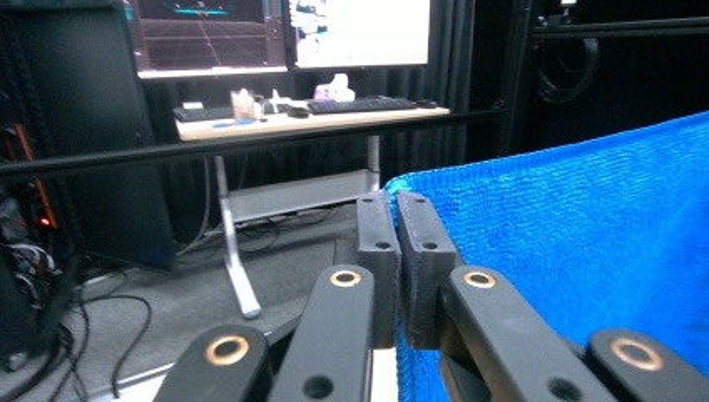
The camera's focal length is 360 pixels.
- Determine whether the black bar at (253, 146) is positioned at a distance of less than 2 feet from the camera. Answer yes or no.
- No.
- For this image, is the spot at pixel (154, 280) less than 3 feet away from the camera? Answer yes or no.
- No.
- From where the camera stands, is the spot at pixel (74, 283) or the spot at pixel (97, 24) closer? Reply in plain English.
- The spot at pixel (97, 24) is nearer the lens.
